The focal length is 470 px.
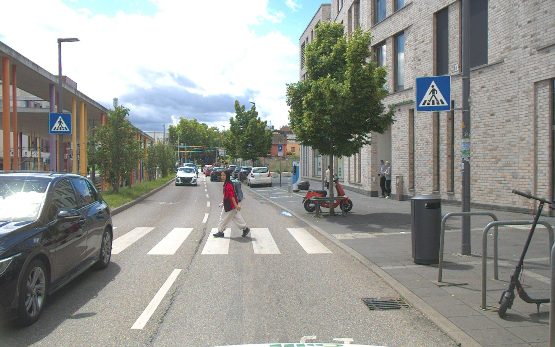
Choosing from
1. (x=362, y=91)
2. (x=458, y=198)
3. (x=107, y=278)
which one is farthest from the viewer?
(x=458, y=198)

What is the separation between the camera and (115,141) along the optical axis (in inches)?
858

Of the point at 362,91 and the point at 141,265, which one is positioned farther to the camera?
the point at 362,91

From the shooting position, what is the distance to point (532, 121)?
44.3 ft

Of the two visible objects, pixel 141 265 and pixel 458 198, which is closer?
pixel 141 265

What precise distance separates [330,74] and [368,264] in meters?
7.76

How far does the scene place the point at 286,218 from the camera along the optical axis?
1526cm

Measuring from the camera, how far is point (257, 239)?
10.5m

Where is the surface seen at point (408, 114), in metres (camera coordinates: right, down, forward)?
(5.42, -2.31, 19.99)

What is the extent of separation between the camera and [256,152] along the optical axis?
1578 inches

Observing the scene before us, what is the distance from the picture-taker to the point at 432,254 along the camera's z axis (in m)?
7.43

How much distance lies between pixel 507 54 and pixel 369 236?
7979mm

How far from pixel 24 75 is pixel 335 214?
58.6 feet

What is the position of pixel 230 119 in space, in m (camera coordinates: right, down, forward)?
(-4.50, -4.22, 40.56)

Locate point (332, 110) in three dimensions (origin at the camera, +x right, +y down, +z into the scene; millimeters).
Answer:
(1659, -1871, 15261)

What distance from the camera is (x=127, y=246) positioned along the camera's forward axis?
9.27m

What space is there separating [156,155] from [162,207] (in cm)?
2080

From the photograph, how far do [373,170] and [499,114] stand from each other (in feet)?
29.5

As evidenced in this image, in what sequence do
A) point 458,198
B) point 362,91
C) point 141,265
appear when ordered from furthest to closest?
point 458,198 → point 362,91 → point 141,265

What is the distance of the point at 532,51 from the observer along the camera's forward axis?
13.4 m

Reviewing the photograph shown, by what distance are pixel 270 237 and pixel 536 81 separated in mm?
8852

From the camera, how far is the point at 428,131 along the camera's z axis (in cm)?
1862

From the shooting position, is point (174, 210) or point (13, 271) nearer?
point (13, 271)
